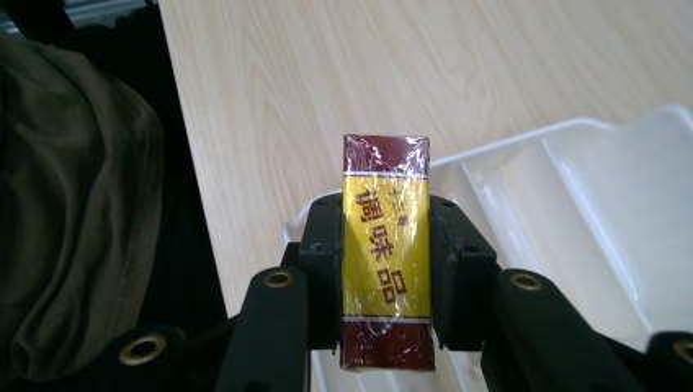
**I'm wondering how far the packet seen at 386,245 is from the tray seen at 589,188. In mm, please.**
257 mm

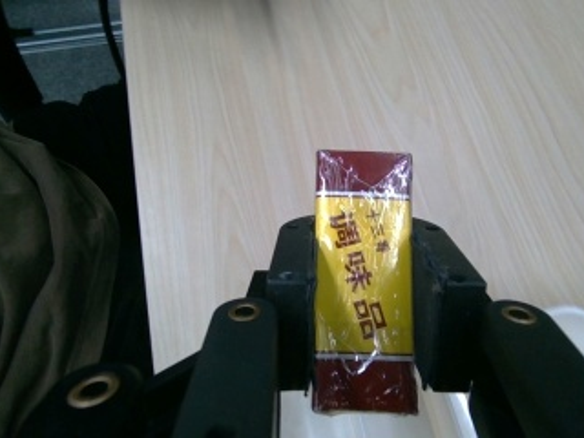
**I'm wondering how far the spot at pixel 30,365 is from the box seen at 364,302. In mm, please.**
362 mm

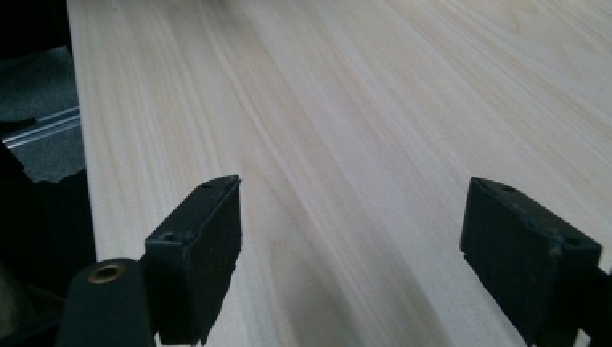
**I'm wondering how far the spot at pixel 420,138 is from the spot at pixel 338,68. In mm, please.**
62 mm

